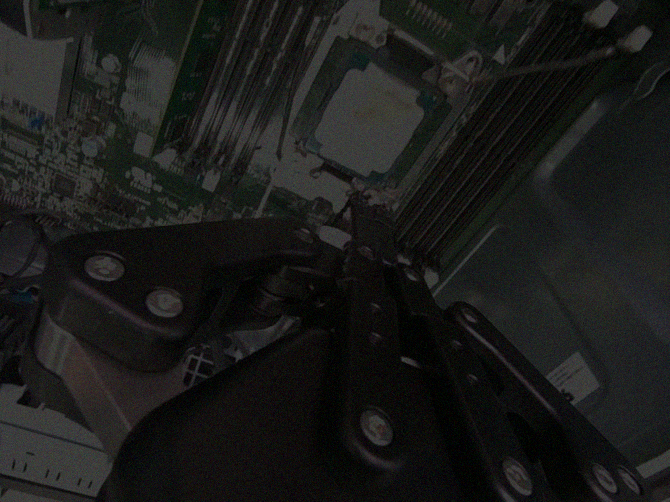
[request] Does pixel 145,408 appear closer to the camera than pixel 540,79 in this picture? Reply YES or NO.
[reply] YES.
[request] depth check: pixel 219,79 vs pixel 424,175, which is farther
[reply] Pixel 424,175.
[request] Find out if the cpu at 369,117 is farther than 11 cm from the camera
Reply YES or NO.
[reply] YES.
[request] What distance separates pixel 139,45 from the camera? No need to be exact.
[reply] 19 cm.
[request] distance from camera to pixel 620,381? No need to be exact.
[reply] 14 cm.
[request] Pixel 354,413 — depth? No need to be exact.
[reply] 6 cm.
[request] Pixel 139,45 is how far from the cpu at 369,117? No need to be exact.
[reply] 11 cm.
